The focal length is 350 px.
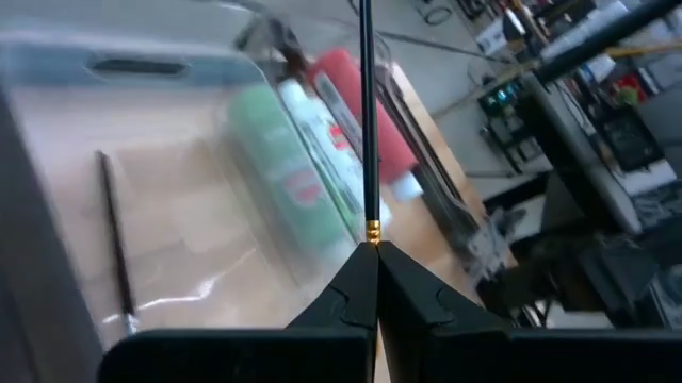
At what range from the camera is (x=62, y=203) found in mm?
199

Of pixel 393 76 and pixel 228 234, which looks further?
pixel 393 76

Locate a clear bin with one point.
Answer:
(203,255)

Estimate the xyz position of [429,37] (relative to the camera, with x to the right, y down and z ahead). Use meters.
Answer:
(0.860, -1.575, 3.430)

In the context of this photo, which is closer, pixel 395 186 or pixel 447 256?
pixel 395 186

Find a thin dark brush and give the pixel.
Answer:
[370, 138]

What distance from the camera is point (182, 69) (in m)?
0.27

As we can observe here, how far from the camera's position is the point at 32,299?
17.2 cm

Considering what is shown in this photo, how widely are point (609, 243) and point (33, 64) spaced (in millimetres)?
528

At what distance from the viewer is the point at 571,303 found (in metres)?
0.41

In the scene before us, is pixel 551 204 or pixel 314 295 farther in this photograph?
pixel 551 204

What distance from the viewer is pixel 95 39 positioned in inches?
8.77

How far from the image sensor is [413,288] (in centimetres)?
7.3

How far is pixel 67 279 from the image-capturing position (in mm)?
185

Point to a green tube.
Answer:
(279,175)

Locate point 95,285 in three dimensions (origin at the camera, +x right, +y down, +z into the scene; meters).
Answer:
(-0.140, 0.051, 0.192)

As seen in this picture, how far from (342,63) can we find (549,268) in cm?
34.6

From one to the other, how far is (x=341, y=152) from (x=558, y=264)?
30.0cm

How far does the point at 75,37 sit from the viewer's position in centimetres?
21.3

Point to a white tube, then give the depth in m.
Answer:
(318, 134), 0.311 m

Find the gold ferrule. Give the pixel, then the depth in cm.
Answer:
[372,231], 10.9 cm

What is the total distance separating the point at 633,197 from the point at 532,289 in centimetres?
65.6
